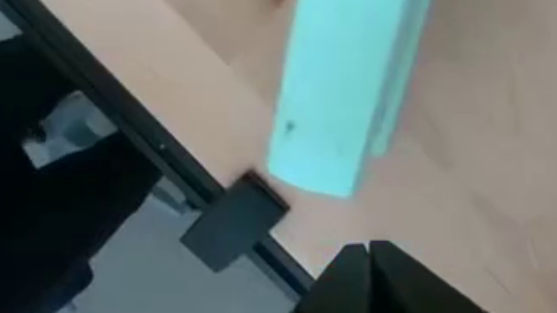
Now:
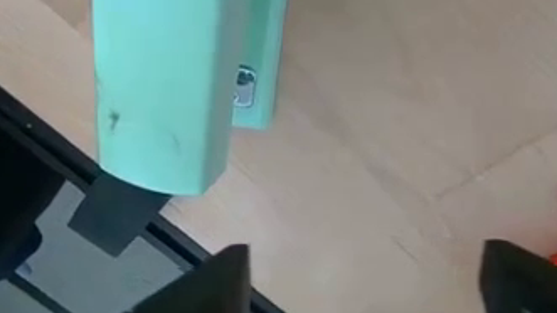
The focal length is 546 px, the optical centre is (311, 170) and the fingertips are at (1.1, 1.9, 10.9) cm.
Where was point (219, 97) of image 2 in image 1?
[379, 113]
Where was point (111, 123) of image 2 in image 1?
[286, 131]
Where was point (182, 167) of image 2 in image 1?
[340, 171]
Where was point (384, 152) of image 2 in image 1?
[484, 181]
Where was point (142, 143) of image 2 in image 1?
[309, 150]
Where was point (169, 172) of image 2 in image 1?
[327, 175]
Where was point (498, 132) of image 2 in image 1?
out of view
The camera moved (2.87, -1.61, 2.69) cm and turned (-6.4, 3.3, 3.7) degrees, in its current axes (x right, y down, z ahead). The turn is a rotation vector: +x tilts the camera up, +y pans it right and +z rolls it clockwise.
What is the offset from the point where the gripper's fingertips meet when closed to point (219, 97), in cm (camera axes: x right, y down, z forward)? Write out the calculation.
In image 1: (379, 113)
Lens distortion: small
Corrected for the turn = (379, 113) rotated by (6.4, -3.3, -3.7) degrees = (342, 48)
Shift in x = 342 − 219 = 123 px
Pixels from centre = 342 − 311 = 31 px
Depth = (focal length × move right − pixels from centre × move ahead) / shift = (546 × 2.87 − 31 × 2.69) / 123 = (1567.02 − 83.39) / 123 = 1483.63 / 123 = 12.1 cm
Right of the camera = (x − centre x) × depth / focal length = (219 − 311) × 12.1 / 546 = -2.0 cm
Down from the camera = (y − centre y) × depth / focal length = (97 − 170) × 12.1 / 546 = -1.6 cm
Offset = (right, down, depth) − fingertips = (-2.0, -1.6, 12.1) − (1.1, 1.9, 10.9) = (-3.1, -3.5, 1.2) cm
Between the fingers? no
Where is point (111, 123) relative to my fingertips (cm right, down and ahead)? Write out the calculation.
In image 1: (286, 131)
Lens distortion: small
Corrected for the turn = (286, 131) rotated by (6.4, -3.3, -3.7) degrees = (249, 71)
Shift in x = 249 − 111 = 138 px
Pixels from centre = 249 − 311 = -62 px
Depth = (focal length × move right − pixels from centre × move ahead) / shift = (546 × 2.87 − (-62) × 2.69) / 138 = (1567.02 − (-166.78)) / 138 = 1733.8 / 138 = 12.6 cm
Right of the camera = (x − centre x) × depth / focal length = (111 − 311) × 12.6 / 546 = -4.6 cm
Down from the camera = (y − centre y) × depth / focal length = (123 − 170) × 12.6 / 546 = -1.1 cm
Offset = (right, down, depth) − fingertips = (-4.6, -1.1, 12.6) − (1.1, 1.9, 10.9) = (-5.7, -3.0, 1.7) cm
Between the fingers? no
